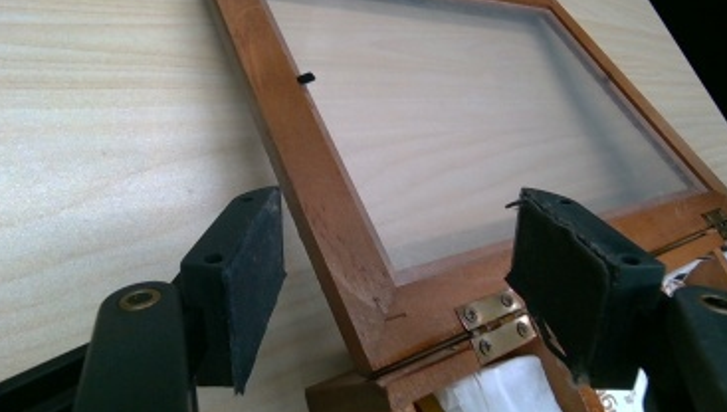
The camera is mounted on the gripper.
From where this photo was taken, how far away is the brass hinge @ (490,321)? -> Approx. 12.2 centimeters.
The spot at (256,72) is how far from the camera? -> Approx. 14.3 centimeters.
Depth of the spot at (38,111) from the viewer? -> Approx. 13.4 centimeters.
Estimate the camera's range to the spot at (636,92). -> Approx. 27.4 centimeters.
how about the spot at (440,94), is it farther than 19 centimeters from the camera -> Yes.
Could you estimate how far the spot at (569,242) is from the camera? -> Approx. 8.0 centimeters.
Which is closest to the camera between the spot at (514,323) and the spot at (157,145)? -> The spot at (514,323).
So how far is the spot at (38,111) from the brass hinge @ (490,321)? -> Approx. 15.2 centimeters.
